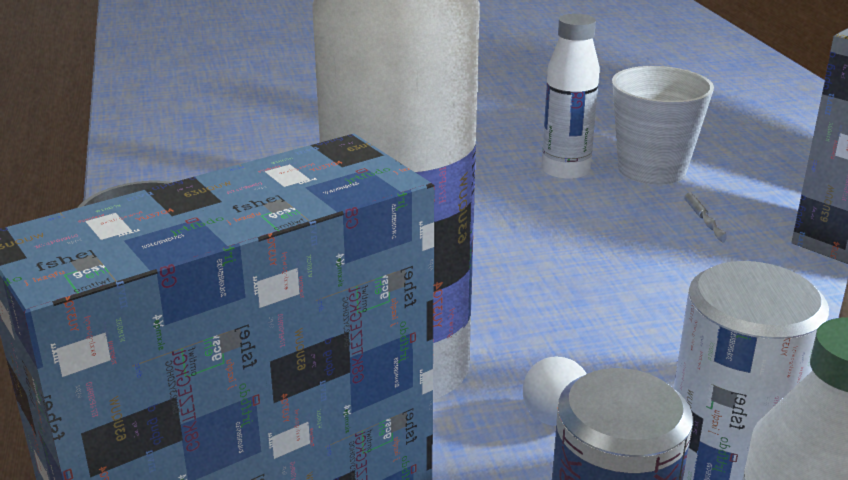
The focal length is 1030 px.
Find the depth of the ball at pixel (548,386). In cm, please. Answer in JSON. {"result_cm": 57.9}
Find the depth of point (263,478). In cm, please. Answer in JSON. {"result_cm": 42.4}
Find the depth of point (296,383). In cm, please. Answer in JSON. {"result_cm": 41.2}
